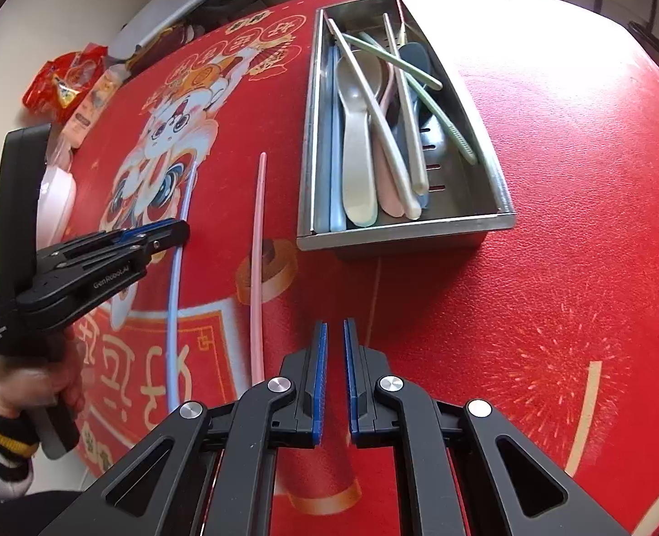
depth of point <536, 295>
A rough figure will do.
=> 12 centimeters.
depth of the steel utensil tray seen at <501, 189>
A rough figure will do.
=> 10 centimeters.
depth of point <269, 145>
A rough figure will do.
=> 21 centimeters.
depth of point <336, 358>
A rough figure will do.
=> 15 centimeters.
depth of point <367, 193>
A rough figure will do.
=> 14 centimeters.
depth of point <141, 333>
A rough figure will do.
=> 20 centimeters.
